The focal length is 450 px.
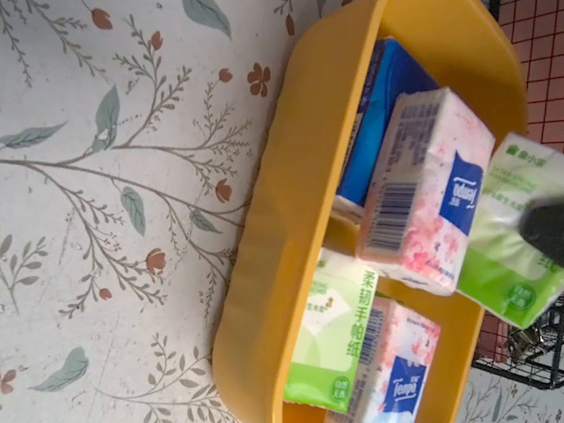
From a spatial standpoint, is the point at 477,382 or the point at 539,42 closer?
the point at 539,42

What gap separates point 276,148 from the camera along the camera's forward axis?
24.7 centimetres

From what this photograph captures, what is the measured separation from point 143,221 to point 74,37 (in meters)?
0.08

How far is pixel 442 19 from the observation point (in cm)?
28.0

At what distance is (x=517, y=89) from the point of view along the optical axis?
0.32 m

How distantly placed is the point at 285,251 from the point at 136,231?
0.07 metres

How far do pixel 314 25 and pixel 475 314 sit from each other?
0.18 metres

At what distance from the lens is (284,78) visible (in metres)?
0.26

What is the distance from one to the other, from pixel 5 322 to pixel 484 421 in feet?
1.54

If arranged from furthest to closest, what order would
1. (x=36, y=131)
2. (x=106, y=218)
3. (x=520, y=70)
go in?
(x=520, y=70) → (x=106, y=218) → (x=36, y=131)

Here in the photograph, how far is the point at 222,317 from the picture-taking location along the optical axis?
23.3 centimetres

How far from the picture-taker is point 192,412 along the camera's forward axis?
9.22 inches

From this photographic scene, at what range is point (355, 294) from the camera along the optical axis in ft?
0.73

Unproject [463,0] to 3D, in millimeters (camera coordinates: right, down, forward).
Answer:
(84, -96, 268)

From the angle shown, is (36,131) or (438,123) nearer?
(36,131)

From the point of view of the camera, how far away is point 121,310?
0.667ft

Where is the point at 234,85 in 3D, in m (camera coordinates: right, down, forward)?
(-0.028, -0.061, 0.247)
